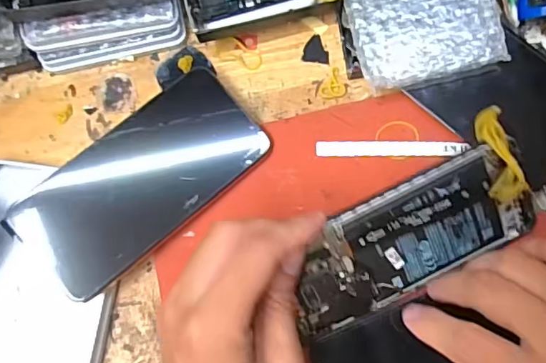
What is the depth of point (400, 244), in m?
0.302
